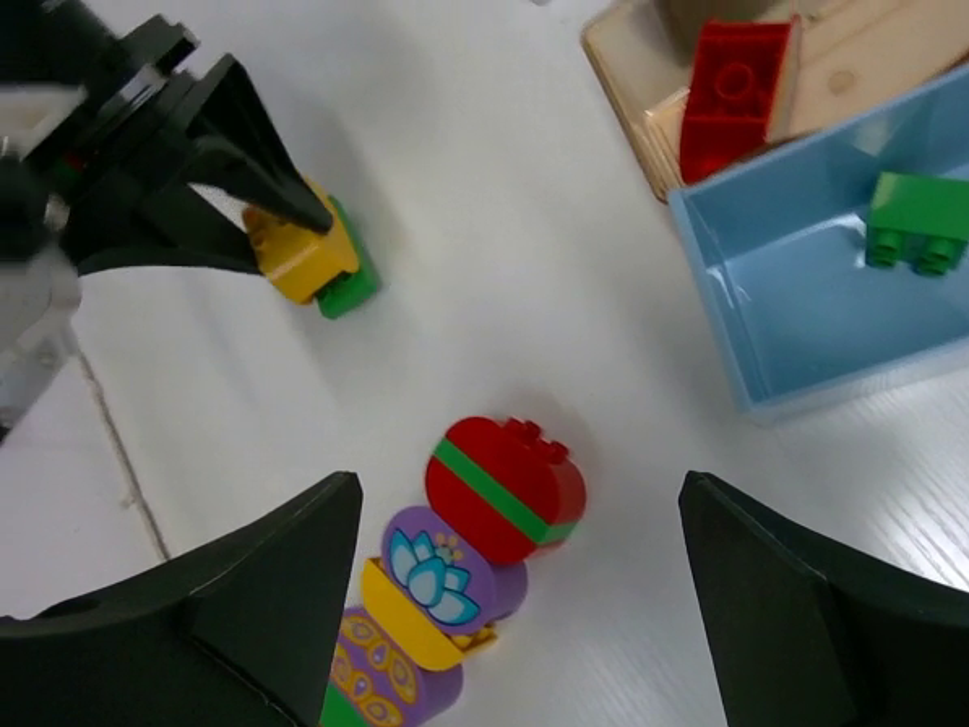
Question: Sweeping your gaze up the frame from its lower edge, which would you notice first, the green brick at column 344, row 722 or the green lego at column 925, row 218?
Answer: The green brick

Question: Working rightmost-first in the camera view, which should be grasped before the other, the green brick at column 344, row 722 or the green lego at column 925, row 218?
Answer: The green lego

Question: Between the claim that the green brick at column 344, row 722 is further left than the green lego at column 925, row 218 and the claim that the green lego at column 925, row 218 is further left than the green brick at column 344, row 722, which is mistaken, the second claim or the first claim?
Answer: The second claim

